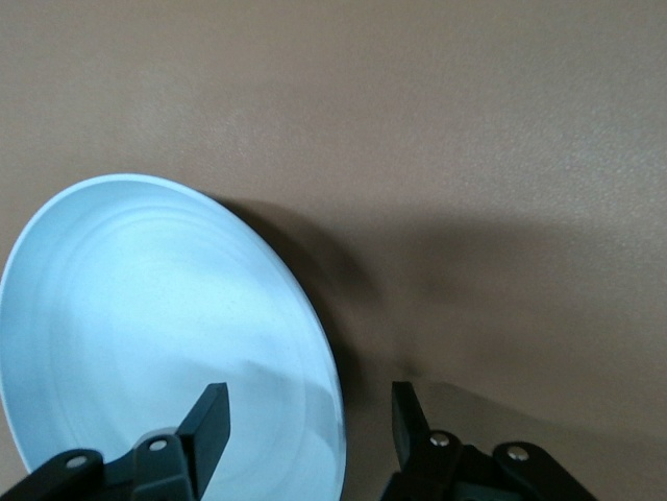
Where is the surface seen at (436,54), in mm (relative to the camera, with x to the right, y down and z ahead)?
(38, -75, 152)

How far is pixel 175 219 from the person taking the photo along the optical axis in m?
0.20

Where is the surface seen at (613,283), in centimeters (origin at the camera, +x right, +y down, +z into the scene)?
(9.4, 1.1, 13.6)

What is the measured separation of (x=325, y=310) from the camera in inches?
7.02

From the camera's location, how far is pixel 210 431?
0.14 metres

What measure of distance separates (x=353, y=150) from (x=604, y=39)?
9.3 cm

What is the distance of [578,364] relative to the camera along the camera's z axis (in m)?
0.14

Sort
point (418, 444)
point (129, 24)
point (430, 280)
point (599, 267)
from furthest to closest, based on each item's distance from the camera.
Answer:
point (129, 24), point (430, 280), point (599, 267), point (418, 444)

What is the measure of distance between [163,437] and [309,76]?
0.478 feet

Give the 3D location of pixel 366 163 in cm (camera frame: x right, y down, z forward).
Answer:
(1.2, -3.6, 16.6)

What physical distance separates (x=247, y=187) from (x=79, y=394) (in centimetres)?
16.1

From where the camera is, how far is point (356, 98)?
6.50 inches

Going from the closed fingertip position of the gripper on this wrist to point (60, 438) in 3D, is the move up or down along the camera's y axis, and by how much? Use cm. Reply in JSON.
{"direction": "down", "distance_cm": 4.7}

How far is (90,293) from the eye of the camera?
22.3 cm

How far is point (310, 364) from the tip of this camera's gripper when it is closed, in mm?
17

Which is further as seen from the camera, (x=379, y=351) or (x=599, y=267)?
(x=379, y=351)

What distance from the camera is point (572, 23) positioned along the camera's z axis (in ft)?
0.44

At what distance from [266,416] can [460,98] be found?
16.2 centimetres

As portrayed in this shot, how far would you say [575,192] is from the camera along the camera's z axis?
138 mm

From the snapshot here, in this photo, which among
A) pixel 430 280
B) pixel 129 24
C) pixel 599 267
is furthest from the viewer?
pixel 129 24

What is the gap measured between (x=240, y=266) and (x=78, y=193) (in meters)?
0.08

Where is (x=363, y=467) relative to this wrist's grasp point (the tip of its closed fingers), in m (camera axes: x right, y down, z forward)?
(0.023, 0.035, 0.014)

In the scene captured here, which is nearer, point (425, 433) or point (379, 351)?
point (425, 433)

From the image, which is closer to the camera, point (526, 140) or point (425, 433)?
point (425, 433)

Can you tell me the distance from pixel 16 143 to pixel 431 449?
29.4 cm

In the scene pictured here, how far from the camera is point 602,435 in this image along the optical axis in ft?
0.46

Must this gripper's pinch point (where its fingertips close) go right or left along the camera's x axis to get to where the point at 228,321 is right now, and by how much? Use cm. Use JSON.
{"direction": "left", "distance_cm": 4.1}
